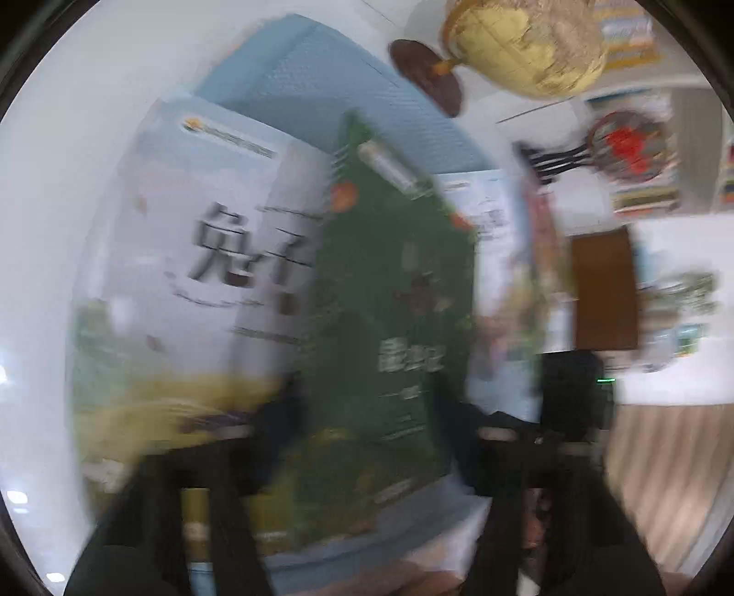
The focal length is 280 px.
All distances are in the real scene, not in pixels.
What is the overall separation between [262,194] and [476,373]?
261mm

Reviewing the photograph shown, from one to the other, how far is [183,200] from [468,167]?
11.83 inches

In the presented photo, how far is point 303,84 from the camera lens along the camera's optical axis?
0.161 m

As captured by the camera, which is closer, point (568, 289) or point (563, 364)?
point (563, 364)

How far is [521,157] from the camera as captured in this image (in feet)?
1.507

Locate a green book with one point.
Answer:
(394, 298)

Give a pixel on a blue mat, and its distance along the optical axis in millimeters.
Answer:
(320, 77), 170 millimeters

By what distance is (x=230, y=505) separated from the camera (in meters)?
0.062

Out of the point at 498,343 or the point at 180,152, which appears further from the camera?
the point at 498,343

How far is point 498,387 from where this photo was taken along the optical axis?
312 millimetres

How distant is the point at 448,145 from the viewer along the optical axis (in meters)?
0.270

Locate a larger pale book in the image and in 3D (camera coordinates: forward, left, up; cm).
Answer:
[206,256], at (12.1, 7.7, 2.3)

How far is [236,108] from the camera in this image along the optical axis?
132mm

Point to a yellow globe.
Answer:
(527, 41)

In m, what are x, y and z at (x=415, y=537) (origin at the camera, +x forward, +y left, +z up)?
(0.219, -0.055, -0.246)

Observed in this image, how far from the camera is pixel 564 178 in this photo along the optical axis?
49.4 cm

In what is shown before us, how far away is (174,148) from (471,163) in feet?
1.033

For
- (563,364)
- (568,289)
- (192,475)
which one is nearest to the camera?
(192,475)

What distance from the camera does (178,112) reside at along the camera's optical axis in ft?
0.360

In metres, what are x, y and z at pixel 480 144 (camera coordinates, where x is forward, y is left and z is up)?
(0.347, -0.174, 0.240)

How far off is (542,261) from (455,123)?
11.45 inches
